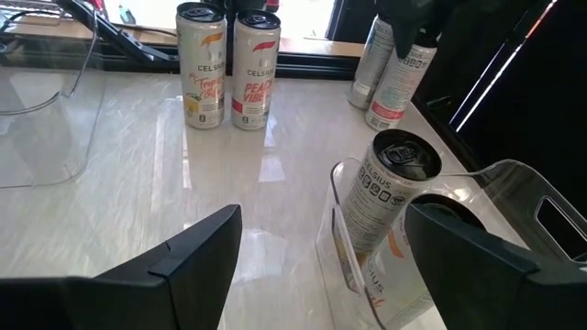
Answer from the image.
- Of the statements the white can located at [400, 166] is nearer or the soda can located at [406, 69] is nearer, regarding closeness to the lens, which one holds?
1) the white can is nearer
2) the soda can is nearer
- 1
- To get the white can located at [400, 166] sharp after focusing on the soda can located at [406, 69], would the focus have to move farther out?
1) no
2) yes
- 1
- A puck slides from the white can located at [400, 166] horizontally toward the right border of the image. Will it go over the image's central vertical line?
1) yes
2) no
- 2
